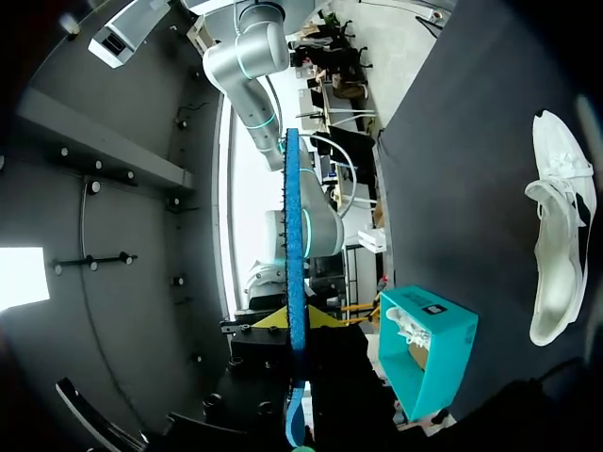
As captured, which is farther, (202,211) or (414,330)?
(202,211)

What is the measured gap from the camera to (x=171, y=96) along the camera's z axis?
2.322m

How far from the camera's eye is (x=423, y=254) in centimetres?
56.4

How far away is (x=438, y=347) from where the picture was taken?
0.276 meters

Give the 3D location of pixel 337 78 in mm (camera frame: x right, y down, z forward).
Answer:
(598, -2390, 2416)

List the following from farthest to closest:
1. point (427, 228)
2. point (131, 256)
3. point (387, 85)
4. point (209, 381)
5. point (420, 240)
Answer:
point (209, 381) > point (387, 85) > point (131, 256) > point (420, 240) > point (427, 228)

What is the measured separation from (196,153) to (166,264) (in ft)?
6.446

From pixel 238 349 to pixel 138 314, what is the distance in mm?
2801

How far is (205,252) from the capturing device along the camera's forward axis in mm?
2991

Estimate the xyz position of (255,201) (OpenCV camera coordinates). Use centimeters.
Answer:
(-73.1, -49.4, 324.3)

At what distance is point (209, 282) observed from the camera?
9.766 ft

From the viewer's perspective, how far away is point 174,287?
265.2cm

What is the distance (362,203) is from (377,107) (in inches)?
60.52

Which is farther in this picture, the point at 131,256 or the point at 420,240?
the point at 131,256

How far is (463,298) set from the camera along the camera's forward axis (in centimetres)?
34.4

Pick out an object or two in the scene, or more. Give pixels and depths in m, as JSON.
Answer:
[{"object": "insole", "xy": [293, 235], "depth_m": 0.076}]

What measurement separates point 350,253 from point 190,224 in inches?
104.42

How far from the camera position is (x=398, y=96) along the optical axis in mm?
1667
